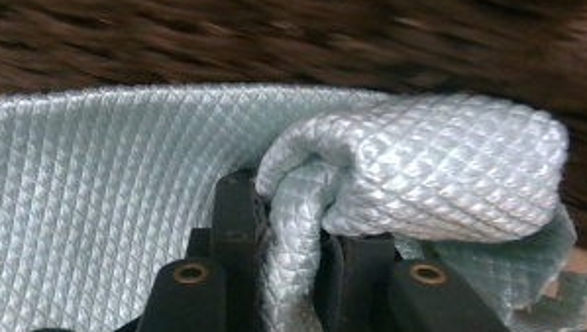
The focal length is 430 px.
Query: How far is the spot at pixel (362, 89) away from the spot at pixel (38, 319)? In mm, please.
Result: 89 mm
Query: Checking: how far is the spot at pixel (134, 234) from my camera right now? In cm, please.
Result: 10.4 cm
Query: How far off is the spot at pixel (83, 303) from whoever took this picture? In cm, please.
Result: 9.8 cm
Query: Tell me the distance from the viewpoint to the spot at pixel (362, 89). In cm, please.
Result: 8.8 cm
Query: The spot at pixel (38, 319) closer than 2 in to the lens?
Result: no
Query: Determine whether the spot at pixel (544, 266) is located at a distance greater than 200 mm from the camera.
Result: no
